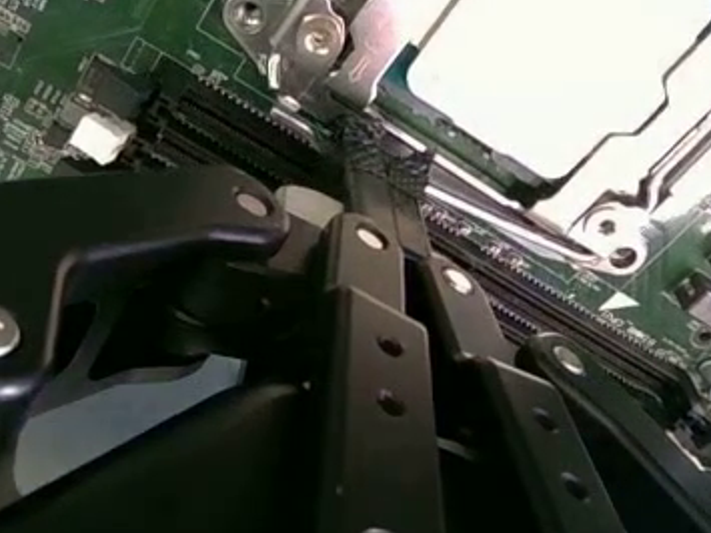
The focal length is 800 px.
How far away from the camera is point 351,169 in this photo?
0.478 ft

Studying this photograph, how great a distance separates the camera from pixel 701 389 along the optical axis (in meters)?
0.193

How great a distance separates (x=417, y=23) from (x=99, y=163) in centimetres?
6.2

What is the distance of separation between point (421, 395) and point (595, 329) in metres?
0.104

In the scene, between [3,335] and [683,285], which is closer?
[3,335]

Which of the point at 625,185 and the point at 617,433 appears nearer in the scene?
the point at 617,433

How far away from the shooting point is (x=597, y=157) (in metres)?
0.154

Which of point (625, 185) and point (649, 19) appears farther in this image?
point (625, 185)

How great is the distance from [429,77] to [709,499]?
81 millimetres

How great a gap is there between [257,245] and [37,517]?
0.053m

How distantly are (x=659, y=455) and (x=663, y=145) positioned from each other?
0.070 m

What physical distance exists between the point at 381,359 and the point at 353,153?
0.067 metres

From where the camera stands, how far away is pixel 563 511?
0.261ft

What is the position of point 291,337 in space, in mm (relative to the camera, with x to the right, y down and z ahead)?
(-9, 10, 110)

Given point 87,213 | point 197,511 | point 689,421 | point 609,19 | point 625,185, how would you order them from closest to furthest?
point 197,511
point 87,213
point 609,19
point 625,185
point 689,421

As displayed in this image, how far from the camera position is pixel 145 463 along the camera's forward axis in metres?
0.071

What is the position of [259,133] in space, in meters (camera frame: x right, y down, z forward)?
(-0.019, -0.026, 0.154)

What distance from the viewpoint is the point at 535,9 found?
0.446 ft

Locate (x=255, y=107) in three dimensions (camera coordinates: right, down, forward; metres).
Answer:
(-0.020, -0.031, 0.154)

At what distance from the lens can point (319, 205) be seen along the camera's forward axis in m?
0.135

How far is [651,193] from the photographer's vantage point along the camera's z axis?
16.1 centimetres

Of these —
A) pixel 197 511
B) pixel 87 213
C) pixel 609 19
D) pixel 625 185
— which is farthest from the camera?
pixel 625 185

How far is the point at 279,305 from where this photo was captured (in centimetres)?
11.1
